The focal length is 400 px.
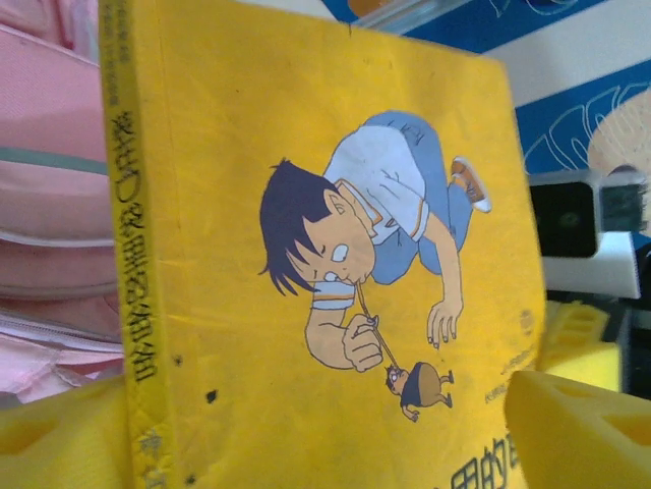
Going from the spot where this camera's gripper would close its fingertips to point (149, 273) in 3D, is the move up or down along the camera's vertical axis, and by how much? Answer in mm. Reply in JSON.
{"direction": "up", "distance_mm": 29}

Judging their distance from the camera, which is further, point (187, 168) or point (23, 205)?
point (23, 205)

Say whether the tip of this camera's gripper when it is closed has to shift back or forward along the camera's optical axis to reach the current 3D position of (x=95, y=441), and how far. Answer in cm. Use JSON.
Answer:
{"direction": "back", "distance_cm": 2.5}

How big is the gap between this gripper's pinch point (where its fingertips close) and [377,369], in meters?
0.019

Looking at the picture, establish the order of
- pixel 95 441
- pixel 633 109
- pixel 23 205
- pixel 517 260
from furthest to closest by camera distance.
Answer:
1. pixel 633 109
2. pixel 23 205
3. pixel 517 260
4. pixel 95 441

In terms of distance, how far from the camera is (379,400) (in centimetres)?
10.6

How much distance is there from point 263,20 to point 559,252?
18.3 cm

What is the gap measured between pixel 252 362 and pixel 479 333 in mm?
79

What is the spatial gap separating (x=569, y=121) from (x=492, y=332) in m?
0.647

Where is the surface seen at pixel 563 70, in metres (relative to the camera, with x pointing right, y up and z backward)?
(0.384, 0.280, -0.641)

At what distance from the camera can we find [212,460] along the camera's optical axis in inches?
3.08

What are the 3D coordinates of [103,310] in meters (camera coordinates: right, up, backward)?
(-0.151, -0.045, -0.270)

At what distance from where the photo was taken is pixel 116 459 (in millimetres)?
74

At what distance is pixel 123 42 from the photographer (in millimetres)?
84

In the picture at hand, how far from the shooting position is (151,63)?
0.085 metres

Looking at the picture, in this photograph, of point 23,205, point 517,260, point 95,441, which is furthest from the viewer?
point 23,205

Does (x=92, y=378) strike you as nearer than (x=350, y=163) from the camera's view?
No

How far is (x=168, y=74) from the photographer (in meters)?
0.088

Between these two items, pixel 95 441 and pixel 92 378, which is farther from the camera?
pixel 92 378

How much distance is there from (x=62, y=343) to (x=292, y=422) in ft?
0.644

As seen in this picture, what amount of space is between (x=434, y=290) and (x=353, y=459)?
0.055m

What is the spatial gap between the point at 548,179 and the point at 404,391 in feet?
0.493

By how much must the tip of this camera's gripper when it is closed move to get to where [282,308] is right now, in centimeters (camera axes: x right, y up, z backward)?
(-1.2, 1.9, -0.5)

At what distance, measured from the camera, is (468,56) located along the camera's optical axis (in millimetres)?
155

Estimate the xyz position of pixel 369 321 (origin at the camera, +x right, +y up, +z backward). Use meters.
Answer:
(0.012, -0.021, -0.111)

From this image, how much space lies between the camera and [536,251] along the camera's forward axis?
0.516ft

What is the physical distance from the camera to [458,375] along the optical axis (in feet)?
0.398
